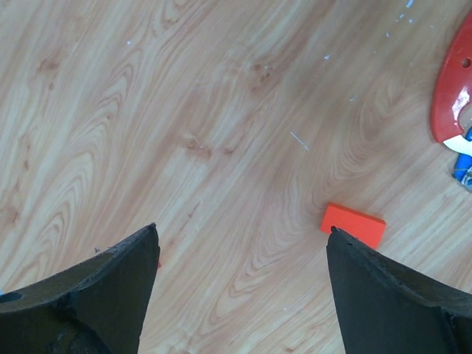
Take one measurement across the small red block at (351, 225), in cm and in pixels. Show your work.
Actual span ~ 5.0 cm
Opposite edges: (324, 216), (382, 235)
Span in the image = sqrt((382 - 324)**2 + (235 - 216)**2) = 61 px
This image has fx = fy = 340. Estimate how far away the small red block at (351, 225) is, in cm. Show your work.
Depth = focal length * actual span / span in the image = 340 * 5.0 / 61 = 27.9 cm
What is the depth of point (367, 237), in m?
0.290
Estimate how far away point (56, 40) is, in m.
0.342
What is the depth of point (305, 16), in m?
0.277
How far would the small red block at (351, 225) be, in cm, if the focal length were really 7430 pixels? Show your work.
Depth = focal length * actual span / span in the image = 7430 * 5.0 / 61 = 609.0 cm
